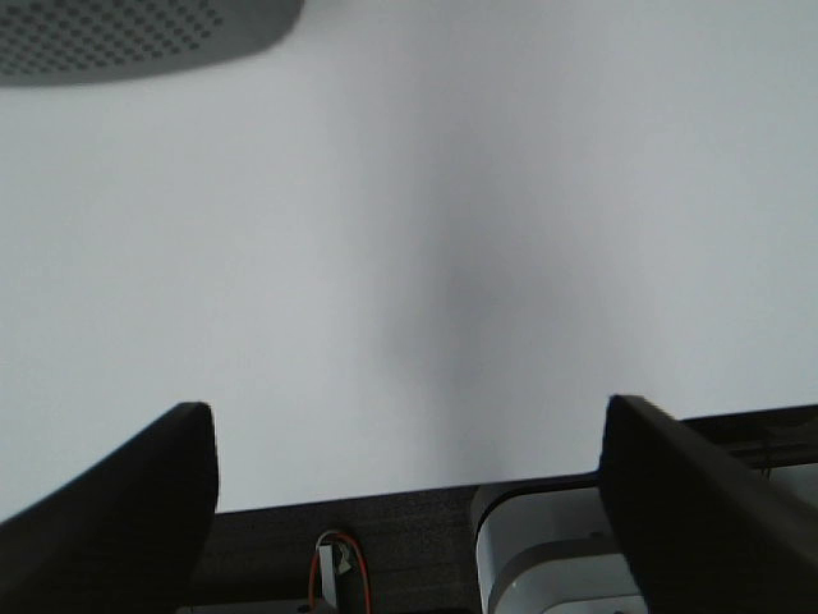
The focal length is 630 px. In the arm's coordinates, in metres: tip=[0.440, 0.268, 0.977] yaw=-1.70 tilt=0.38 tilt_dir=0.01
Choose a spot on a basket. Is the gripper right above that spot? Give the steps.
Basket: pixel (141, 33)
Spot straight below the gripper: (420, 339)
Offset right in the picture ≈ -0.139 m
Offset up in the picture ≈ 0.152 m
Picture right, in the arm's axes = (cos(yaw), sin(yaw)) = (cos(-1.70), sin(-1.70)) = (-0.129, -0.992)
Picture up, in the arm's axes = (-sin(yaw), cos(yaw)) = (0.992, -0.129)
Move = offset right · picture right + offset up · picture up = -0.139 · (-0.129, -0.992) + 0.152 · (0.992, -0.129) = (0.169, 0.118) m
Goal = tip + move = (0.440, 0.268) + (0.169, 0.118) = (0.609, 0.386) m
Distance to move = √(0.169² + 0.118²) = 0.206 m
Lined up (within 0.02 m)? 0.206 ≥ 0.02, so no
